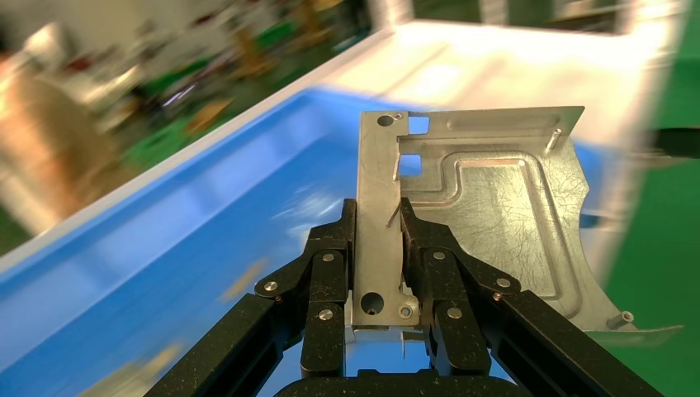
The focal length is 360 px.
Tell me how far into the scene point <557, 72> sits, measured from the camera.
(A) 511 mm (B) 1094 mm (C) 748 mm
(A)

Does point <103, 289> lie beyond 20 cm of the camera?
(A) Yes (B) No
(A)

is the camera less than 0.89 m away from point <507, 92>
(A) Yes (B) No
(A)

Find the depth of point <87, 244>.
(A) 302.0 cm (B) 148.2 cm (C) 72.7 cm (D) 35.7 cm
(D)

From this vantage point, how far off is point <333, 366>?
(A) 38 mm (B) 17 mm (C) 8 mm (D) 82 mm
(D)

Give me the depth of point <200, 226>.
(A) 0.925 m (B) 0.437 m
(B)

